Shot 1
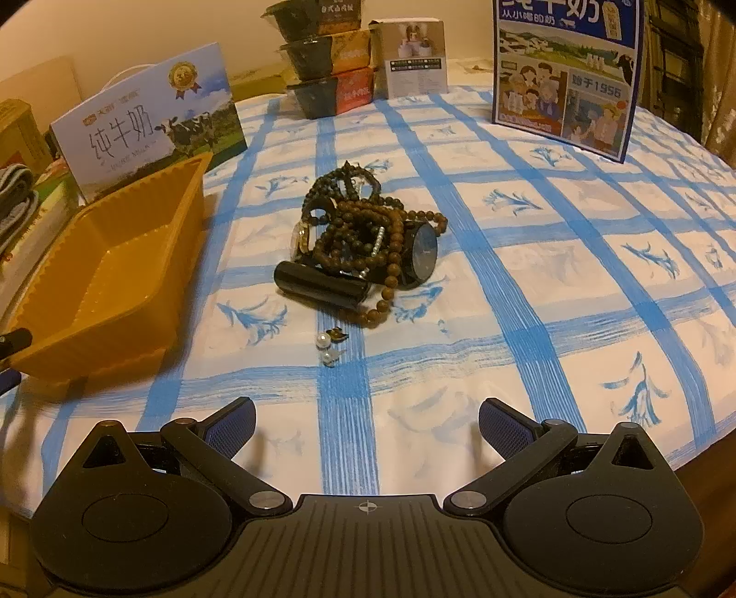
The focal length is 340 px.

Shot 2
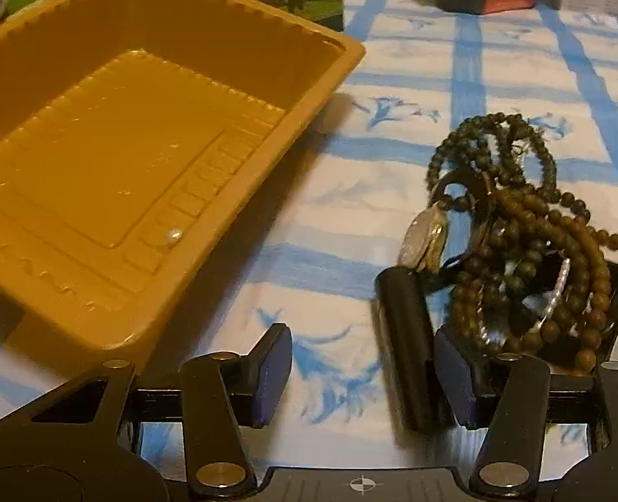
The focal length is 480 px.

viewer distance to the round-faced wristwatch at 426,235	21 cm
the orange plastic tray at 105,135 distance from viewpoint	30 cm
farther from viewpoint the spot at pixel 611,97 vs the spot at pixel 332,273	the spot at pixel 611,97
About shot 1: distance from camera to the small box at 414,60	55 cm
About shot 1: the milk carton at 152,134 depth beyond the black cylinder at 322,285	14 cm
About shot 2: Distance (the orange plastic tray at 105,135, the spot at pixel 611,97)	40 cm
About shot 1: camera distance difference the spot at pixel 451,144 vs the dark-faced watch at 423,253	18 cm
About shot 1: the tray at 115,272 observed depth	31 cm
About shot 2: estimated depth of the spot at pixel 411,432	16 cm
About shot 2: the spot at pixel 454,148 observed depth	29 cm
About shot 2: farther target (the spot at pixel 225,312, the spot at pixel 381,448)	the spot at pixel 225,312
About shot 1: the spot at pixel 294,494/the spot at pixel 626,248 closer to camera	the spot at pixel 294,494
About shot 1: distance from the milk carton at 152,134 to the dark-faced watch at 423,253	42 cm
